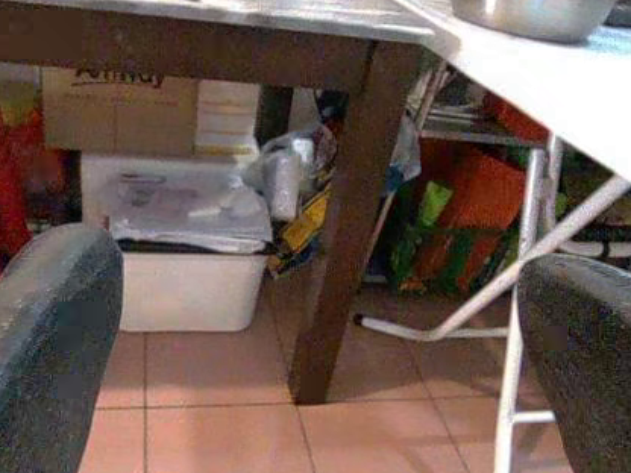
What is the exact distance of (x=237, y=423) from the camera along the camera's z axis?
1.12 m

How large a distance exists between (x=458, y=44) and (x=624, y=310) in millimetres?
813

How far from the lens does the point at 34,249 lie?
0.276ft

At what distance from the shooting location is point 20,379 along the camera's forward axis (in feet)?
0.21

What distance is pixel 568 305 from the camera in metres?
0.09

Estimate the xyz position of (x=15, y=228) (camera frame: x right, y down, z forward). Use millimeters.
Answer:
(-601, -17, 1193)

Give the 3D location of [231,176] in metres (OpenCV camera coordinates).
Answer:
(-0.184, -0.131, 1.330)

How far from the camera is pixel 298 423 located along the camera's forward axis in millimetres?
1149

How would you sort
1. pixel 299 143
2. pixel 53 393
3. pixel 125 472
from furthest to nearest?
1. pixel 299 143
2. pixel 125 472
3. pixel 53 393

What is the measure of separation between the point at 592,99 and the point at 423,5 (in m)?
0.46

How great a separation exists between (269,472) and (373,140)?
1.933 ft

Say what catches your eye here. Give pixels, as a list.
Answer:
- cardboard box [147,108]

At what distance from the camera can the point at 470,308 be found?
3.648ft

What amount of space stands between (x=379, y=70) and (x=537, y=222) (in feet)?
1.27

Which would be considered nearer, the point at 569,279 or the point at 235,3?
the point at 569,279

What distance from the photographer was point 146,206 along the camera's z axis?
3.891ft

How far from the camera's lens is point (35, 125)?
4.064ft

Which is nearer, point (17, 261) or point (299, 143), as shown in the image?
point (17, 261)
